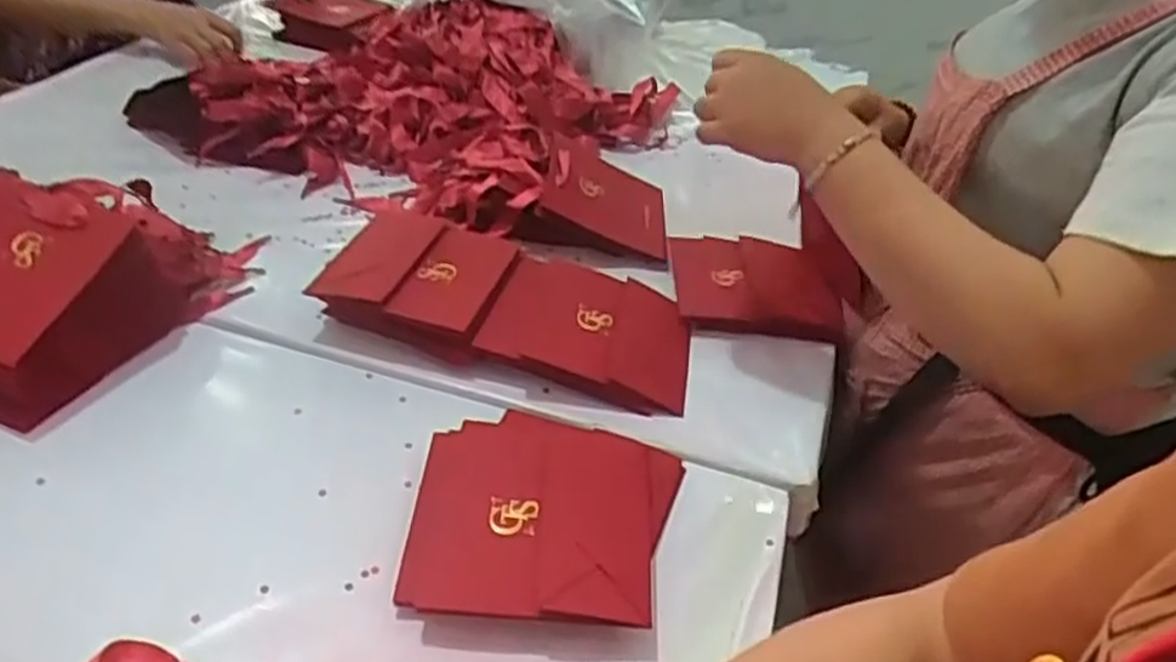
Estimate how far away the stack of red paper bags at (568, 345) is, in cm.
71.8
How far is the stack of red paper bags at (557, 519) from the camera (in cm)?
57.6
